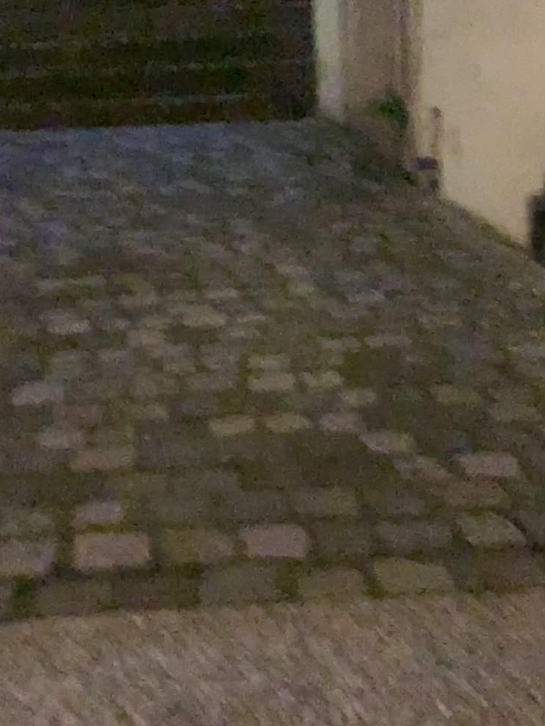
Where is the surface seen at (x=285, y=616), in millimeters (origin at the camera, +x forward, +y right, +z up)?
(1306, 15, -284)

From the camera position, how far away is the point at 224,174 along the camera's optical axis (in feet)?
14.3

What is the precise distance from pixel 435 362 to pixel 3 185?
258 centimetres

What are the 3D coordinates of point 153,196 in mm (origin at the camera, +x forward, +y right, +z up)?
(3947, -402, 560)

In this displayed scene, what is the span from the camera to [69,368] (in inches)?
85.9

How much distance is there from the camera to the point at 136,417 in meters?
1.91

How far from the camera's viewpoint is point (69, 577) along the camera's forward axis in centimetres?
139

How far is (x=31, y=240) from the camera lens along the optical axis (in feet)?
11.0

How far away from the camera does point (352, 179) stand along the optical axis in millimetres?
4226

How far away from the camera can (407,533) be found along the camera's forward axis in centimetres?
147

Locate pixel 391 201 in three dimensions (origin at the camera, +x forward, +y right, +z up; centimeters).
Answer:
(381, 38, 52)

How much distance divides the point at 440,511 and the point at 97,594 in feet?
1.53

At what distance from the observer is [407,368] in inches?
83.8

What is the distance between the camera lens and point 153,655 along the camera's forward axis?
4.04ft
